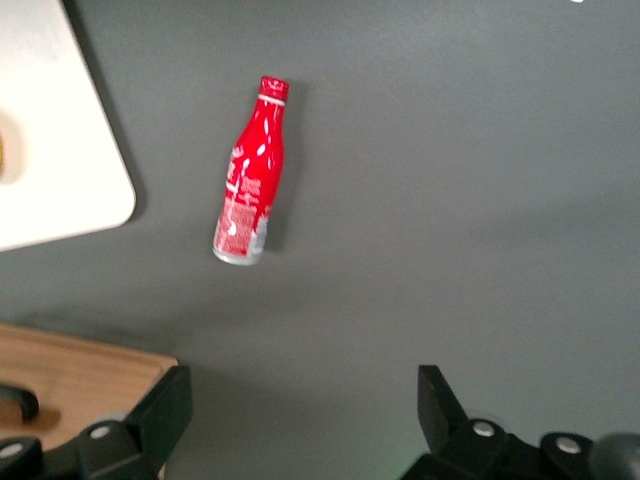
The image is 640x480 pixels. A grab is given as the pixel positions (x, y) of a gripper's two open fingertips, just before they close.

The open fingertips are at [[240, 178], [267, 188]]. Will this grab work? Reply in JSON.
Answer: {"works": false, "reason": "too_narrow"}

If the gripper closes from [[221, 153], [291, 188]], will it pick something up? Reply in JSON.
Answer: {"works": true}

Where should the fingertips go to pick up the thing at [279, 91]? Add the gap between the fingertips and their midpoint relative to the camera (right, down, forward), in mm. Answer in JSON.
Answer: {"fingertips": [[222, 163], [290, 182]], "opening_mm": 72, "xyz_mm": [-70, -69, 396]}

